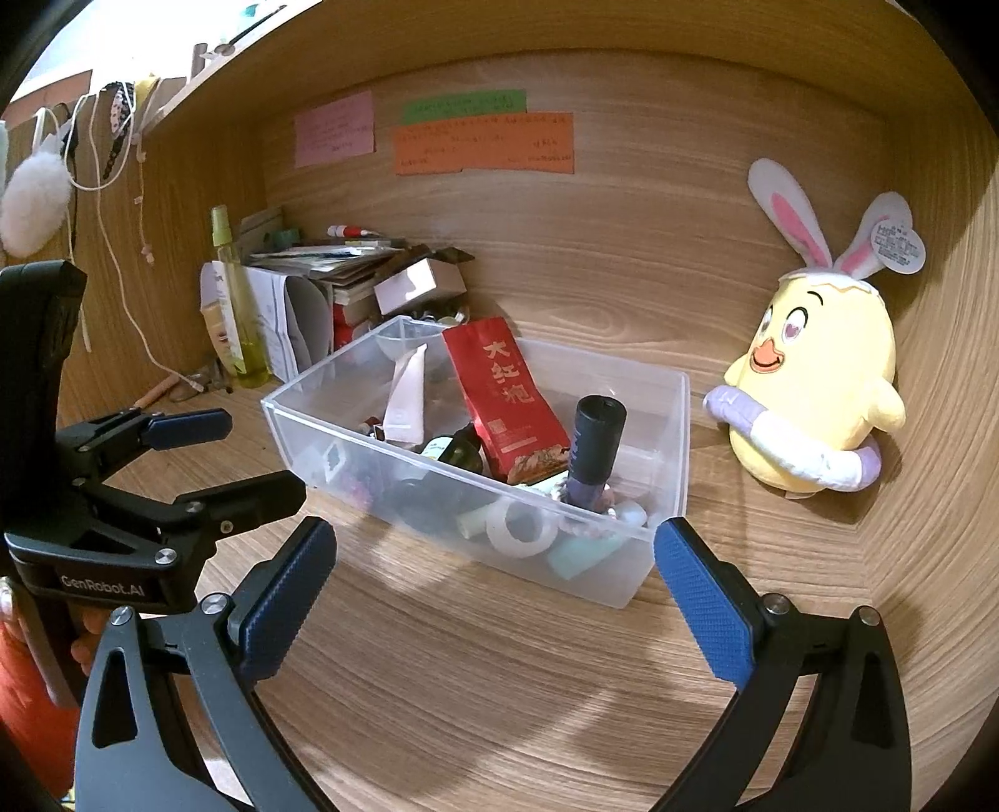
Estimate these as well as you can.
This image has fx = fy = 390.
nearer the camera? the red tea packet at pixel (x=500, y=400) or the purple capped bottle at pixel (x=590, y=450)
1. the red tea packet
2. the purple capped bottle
2

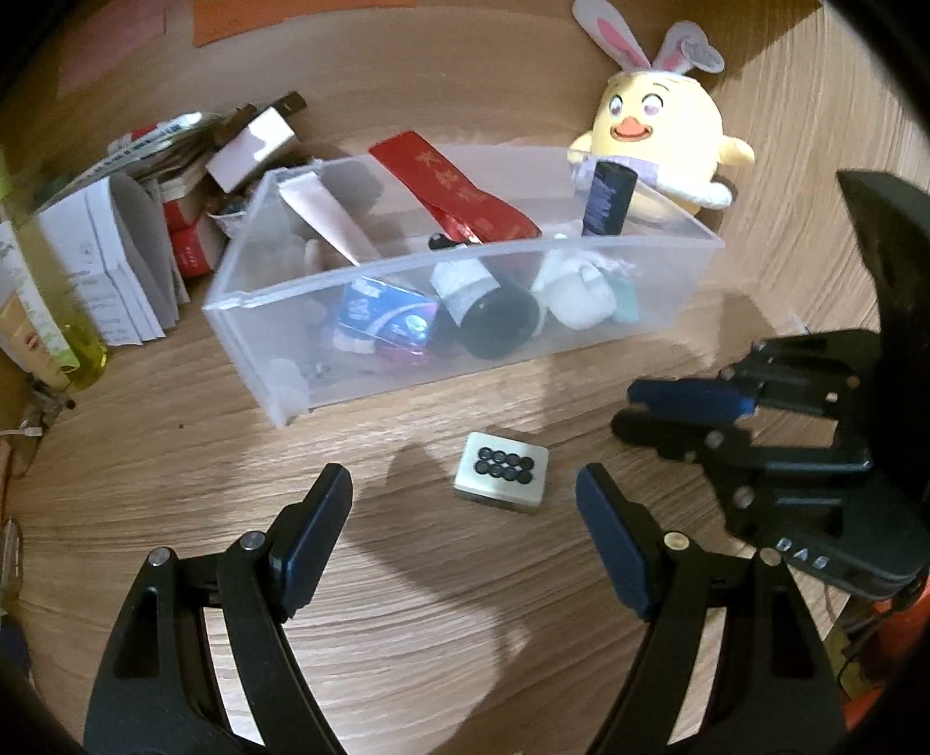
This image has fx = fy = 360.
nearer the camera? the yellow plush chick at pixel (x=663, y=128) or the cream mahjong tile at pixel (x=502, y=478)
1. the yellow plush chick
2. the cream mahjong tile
2

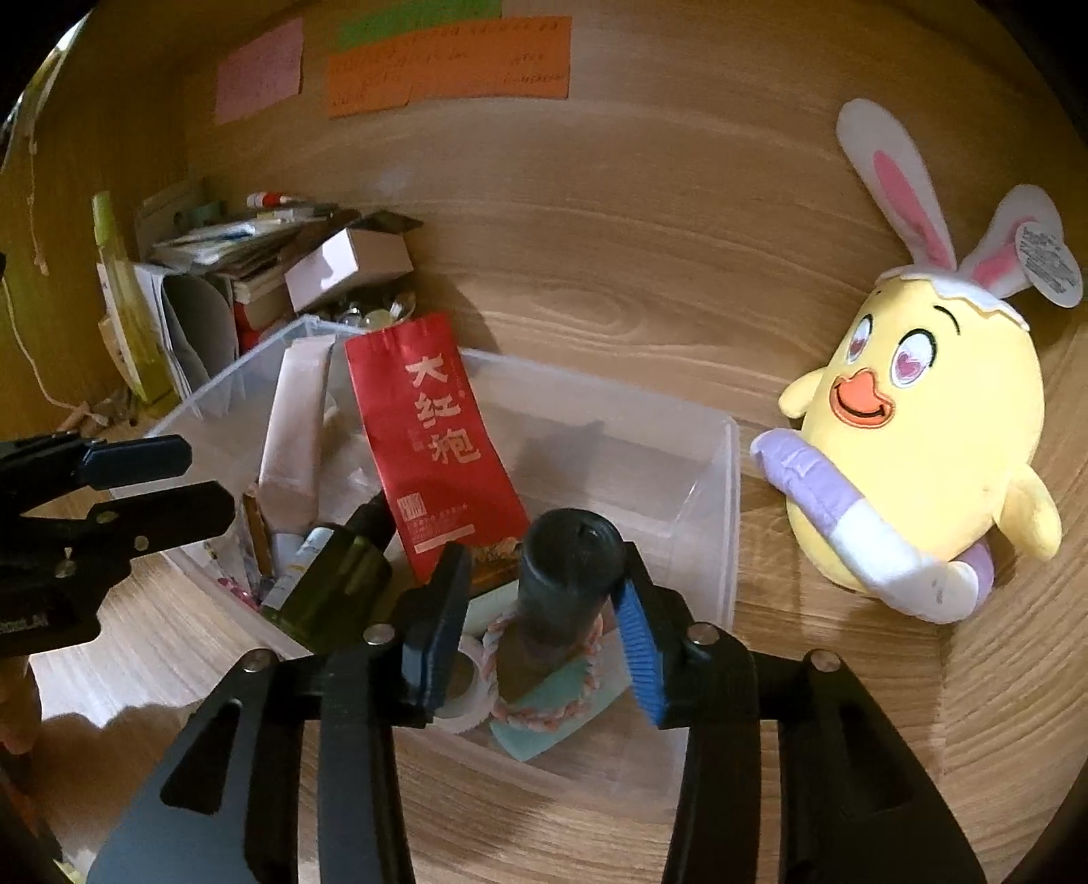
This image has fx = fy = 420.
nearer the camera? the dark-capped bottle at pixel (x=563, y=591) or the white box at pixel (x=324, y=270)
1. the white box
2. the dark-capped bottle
2

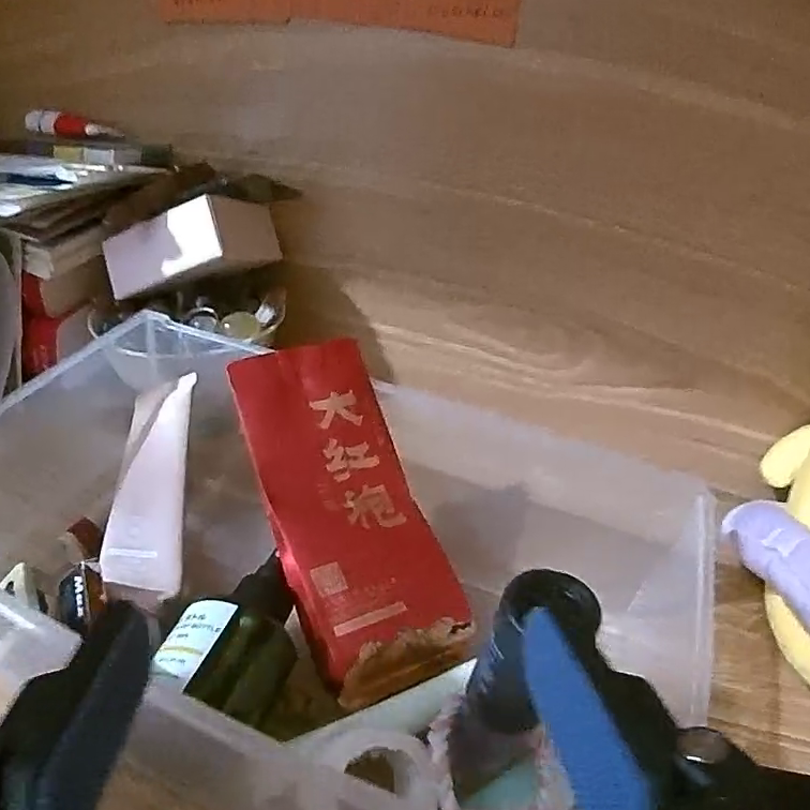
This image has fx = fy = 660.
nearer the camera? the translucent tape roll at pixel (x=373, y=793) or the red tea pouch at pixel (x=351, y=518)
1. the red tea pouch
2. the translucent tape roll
2

